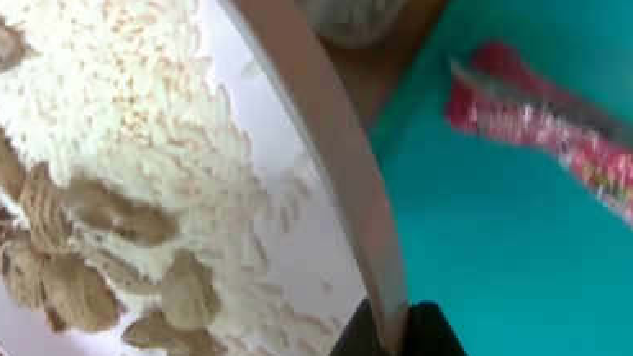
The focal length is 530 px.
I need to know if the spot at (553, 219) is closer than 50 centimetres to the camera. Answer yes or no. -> yes
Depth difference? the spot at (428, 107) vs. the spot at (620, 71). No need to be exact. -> 4 centimetres
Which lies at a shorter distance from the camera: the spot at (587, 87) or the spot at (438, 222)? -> the spot at (587, 87)
